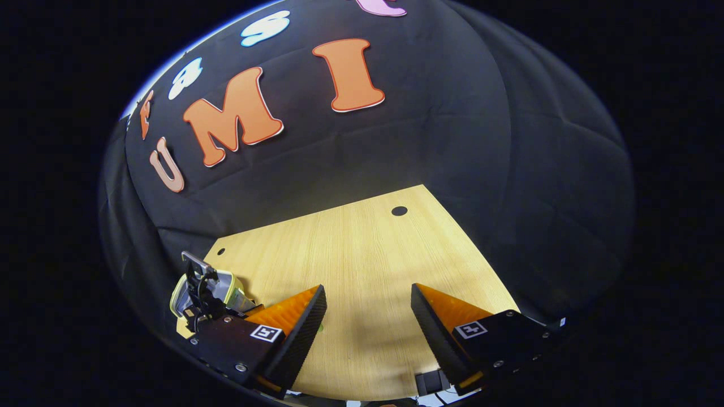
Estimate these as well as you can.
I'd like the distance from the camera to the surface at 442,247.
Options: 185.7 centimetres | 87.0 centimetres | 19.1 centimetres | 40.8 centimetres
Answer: 40.8 centimetres
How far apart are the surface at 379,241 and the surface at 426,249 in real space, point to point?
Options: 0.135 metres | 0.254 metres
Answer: 0.135 metres
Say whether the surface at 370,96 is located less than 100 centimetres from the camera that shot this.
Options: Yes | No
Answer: Yes
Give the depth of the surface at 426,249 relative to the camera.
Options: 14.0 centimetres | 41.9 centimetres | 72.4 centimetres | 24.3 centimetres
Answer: 41.9 centimetres
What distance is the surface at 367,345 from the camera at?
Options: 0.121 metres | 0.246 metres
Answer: 0.246 metres
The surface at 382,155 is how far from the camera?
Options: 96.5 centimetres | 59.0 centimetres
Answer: 59.0 centimetres
